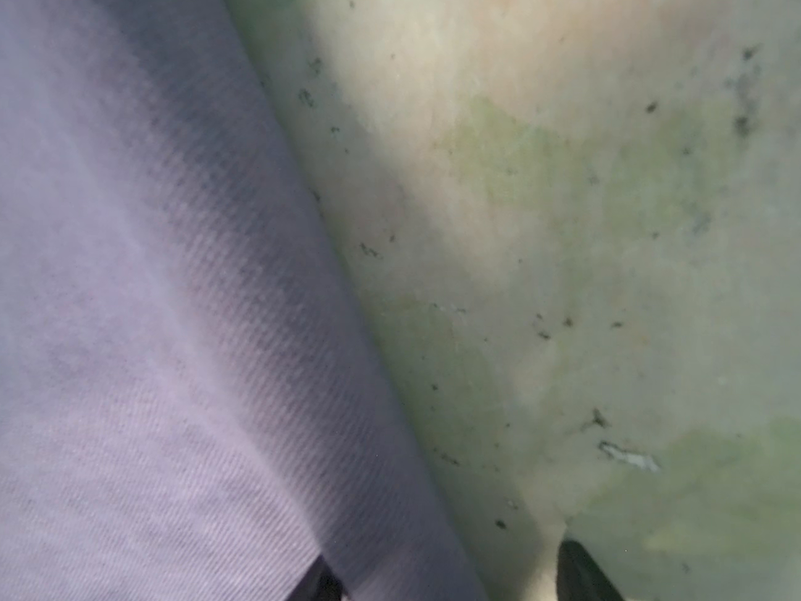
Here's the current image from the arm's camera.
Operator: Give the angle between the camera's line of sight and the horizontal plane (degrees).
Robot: 65
